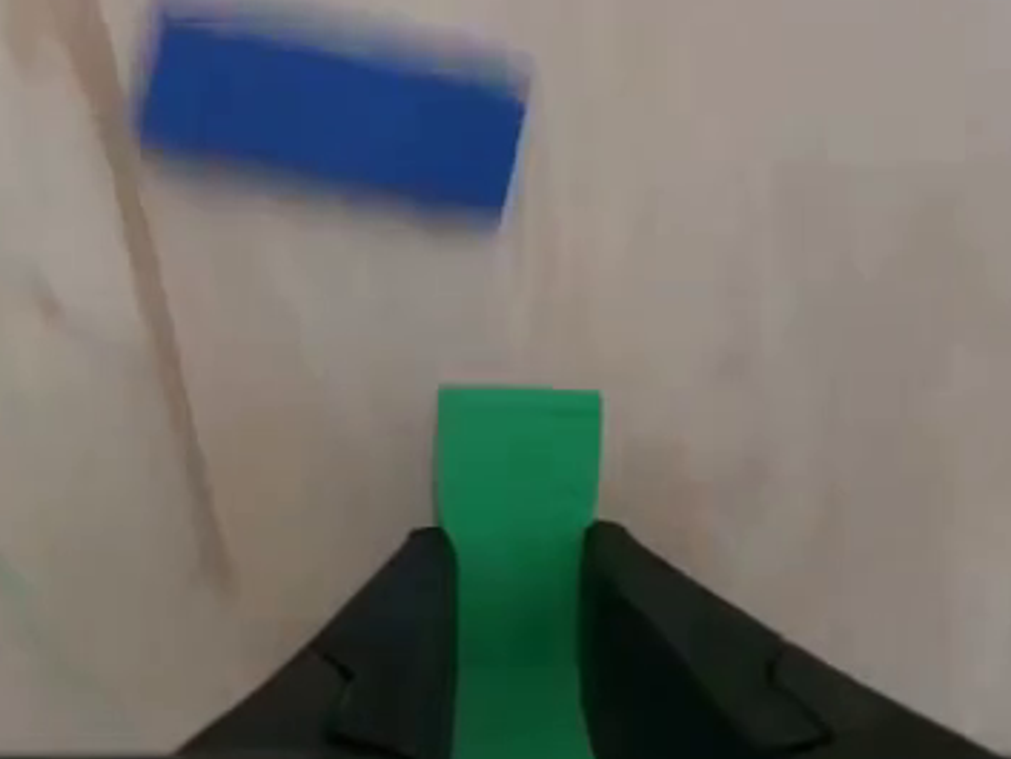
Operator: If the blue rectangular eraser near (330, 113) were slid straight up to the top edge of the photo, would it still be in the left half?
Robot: yes
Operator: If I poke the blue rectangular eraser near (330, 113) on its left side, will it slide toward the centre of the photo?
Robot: yes
